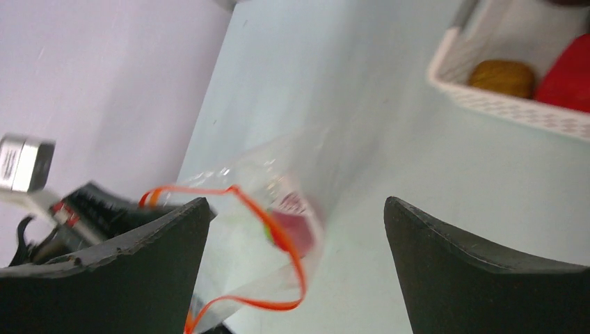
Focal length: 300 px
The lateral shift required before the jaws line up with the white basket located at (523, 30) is 26.8 centimeters to the right.
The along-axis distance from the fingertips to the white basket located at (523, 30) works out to 26.7 centimeters.
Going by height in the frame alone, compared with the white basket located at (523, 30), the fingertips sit lower.
